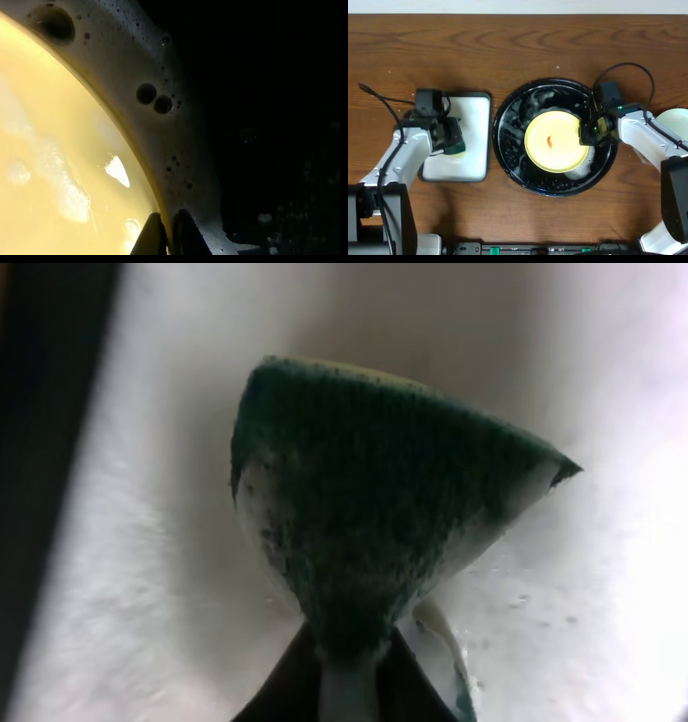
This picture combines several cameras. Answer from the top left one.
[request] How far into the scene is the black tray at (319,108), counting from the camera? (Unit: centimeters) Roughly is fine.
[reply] 8 cm or so.
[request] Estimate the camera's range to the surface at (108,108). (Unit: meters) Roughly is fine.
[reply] That's 0.10 m.
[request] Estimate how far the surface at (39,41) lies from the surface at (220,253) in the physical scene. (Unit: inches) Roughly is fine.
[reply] They're about 4 in apart.
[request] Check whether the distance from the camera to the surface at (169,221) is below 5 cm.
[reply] No
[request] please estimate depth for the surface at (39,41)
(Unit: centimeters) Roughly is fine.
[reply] About 10 cm from the camera.
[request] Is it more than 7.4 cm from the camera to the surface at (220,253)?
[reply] Yes
